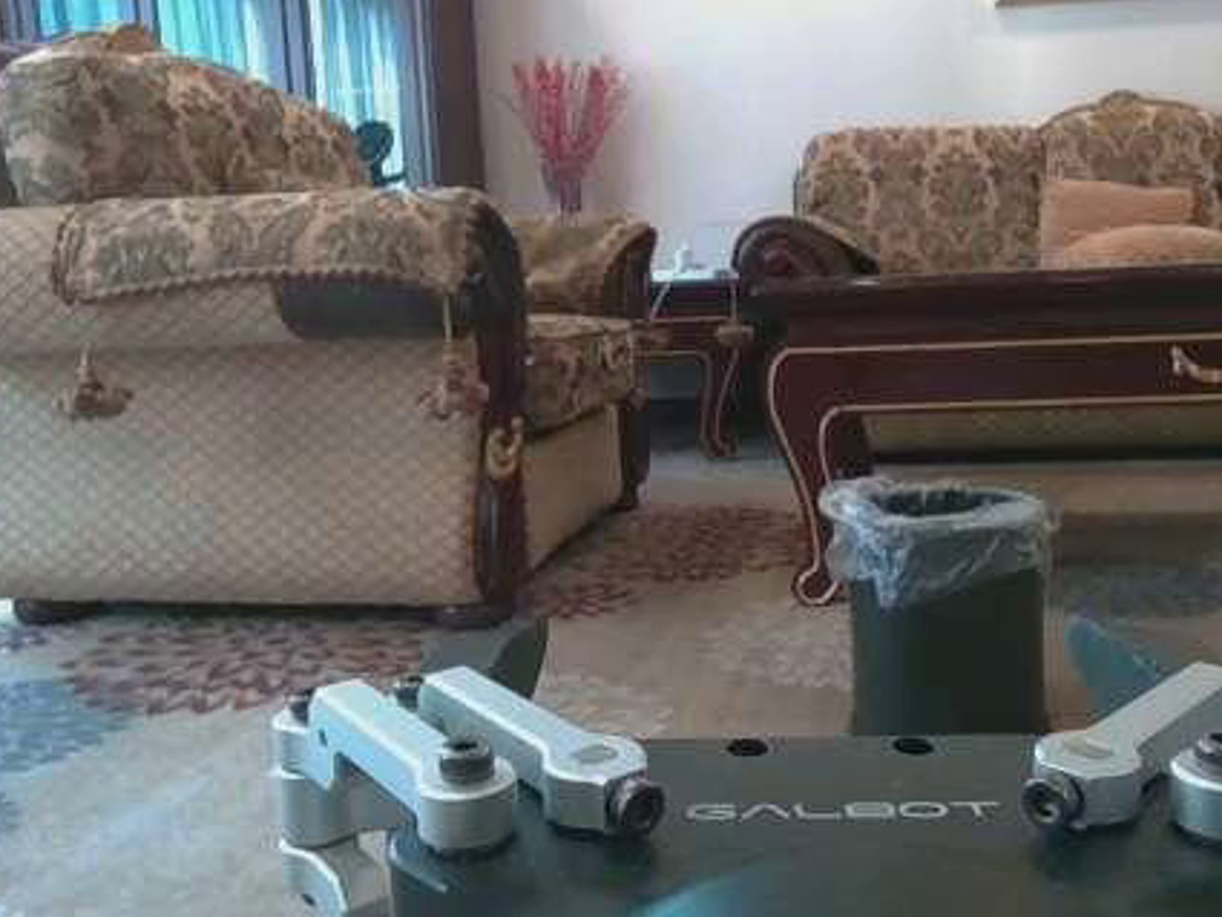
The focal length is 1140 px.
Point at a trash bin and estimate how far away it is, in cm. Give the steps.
Location: (944, 564)
Opposite edges: (852, 606), (1042, 606)
Span in the image = 1042 - 852 = 190 px
Real span ~ 20.8 cm
Distance from the camera = focal length * real span / span in the image = 1140 * 20.8 / 190 = 124.8 cm
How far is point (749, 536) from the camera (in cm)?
231.4
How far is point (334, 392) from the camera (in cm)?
172.4
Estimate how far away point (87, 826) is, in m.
1.152
